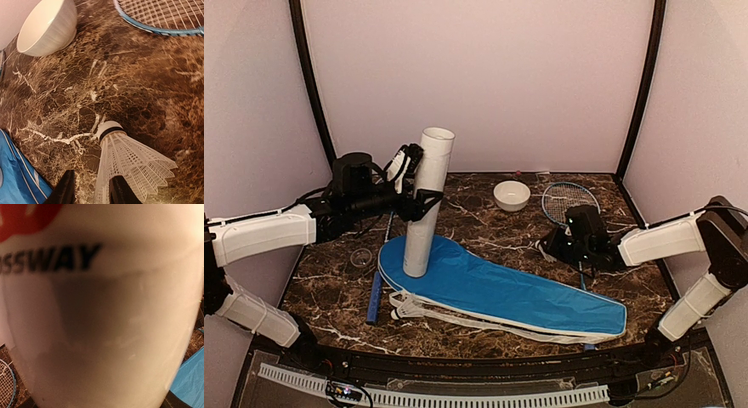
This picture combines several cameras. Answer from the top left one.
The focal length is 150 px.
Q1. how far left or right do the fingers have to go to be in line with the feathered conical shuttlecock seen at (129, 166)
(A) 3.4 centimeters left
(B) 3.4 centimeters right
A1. B

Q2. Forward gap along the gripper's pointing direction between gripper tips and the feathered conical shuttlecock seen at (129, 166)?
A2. 2.2 centimeters

